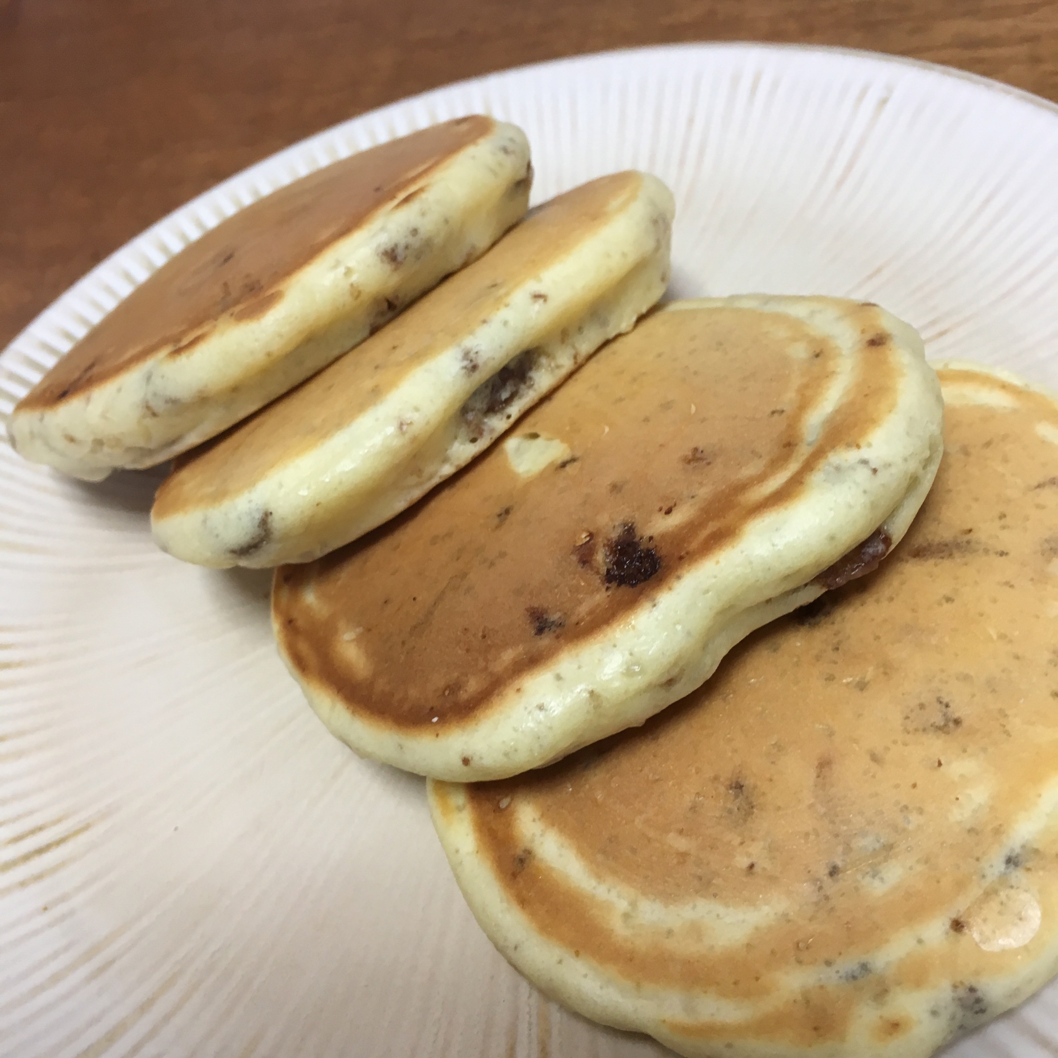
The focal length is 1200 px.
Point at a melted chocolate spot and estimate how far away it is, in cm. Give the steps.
Location: (857, 561)
Edge pixels: (821, 585), (891, 537)
Size in the image = sqrt((891 - 821)^2 + (585 - 537)^2) = 85 px
True size ≈ 1.2 cm
Depth = focal length * true size / size in the image = 1200 * 1.2 / 85 = 16.9 cm
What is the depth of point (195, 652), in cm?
21.9
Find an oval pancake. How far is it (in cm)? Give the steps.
Location: (621, 535)
Edge pixels: (319, 710), (922, 361)
Size in the image = sqrt((922 - 319)^2 + (710 - 361)^2) = 697 px
True size ≈ 9.8 cm
Depth = focal length * true size / size in the image = 1200 * 9.8 / 697 = 16.9 cm
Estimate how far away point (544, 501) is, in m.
0.18
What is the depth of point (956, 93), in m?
0.23
